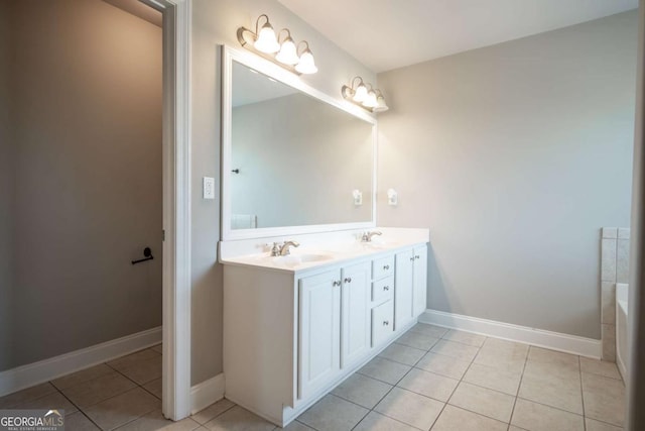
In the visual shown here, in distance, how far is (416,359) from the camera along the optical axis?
7.60 feet

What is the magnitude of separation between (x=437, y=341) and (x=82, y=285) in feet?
8.88

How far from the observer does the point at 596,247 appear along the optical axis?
235cm

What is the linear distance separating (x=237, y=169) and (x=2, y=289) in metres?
1.49

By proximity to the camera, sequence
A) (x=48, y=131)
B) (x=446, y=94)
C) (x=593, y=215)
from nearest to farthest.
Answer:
(x=48, y=131) → (x=593, y=215) → (x=446, y=94)

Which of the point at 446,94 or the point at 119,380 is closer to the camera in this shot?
the point at 119,380

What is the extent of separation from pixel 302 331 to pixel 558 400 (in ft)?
5.12

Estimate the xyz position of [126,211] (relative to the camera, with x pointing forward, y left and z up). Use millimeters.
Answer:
(2387, 1475, 30)

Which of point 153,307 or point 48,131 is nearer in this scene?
point 48,131

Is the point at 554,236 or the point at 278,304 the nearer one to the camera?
the point at 278,304

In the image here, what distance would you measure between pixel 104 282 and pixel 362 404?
194 cm

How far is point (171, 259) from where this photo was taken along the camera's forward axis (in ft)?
5.29

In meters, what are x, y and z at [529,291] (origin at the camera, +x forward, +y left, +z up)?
(2.61, -1.70, -0.62)

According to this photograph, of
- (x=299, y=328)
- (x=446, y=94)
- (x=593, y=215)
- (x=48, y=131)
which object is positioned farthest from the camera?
(x=446, y=94)

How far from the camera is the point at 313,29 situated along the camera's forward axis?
2.46 meters

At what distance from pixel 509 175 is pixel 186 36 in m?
2.56

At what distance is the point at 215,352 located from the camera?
1805 mm

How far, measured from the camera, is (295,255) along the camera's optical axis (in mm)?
2072

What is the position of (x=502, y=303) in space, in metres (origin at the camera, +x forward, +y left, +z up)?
(2.72, -1.54, -0.75)

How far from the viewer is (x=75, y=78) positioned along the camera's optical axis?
2.09 meters

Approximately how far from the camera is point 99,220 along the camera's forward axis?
2242mm

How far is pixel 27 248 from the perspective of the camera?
1.91 meters

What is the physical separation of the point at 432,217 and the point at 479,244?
464 millimetres
